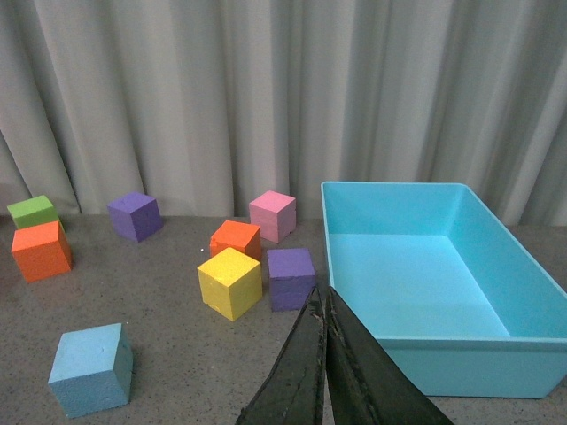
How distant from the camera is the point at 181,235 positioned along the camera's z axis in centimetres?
64.1

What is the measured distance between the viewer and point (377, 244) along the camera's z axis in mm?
609

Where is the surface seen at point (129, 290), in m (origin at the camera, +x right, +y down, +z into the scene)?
(-0.227, 0.109, 0.516)

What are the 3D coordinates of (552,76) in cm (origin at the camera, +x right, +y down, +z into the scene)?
(42.9, -22.5, 56.0)

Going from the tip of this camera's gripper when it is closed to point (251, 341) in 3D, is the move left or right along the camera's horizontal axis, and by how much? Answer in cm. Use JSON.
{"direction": "left", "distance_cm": 4.8}

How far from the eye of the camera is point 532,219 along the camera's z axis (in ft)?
2.275

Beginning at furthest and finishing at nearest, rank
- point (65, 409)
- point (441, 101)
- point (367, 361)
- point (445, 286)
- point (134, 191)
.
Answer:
point (134, 191), point (441, 101), point (445, 286), point (65, 409), point (367, 361)

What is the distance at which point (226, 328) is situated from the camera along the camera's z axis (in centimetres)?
45.1

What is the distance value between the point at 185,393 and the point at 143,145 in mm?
452

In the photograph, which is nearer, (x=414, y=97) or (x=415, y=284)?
(x=415, y=284)

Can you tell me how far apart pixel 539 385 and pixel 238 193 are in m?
0.544

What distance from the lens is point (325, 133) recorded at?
64.7cm

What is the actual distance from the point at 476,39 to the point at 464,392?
1.724 feet

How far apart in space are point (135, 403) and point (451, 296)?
42.2 centimetres

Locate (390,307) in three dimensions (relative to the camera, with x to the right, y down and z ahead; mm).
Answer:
(144, 124, 479)

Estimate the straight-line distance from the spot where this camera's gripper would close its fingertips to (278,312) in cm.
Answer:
38.7

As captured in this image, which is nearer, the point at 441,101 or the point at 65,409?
the point at 65,409

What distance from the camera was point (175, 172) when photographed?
2.169ft

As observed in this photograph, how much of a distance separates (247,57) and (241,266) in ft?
1.110

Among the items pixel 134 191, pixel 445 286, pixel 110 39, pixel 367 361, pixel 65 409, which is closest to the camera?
pixel 367 361

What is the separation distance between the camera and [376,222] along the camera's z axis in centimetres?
62.7

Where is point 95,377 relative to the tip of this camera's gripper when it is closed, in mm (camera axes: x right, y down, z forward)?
(-187, 131, 232)

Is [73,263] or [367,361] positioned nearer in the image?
[367,361]

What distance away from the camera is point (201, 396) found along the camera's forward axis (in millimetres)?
372

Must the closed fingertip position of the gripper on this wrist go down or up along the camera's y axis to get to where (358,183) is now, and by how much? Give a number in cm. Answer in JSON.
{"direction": "up", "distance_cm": 7.8}

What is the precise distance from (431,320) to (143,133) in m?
0.561

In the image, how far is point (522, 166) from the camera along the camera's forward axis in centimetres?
62.3
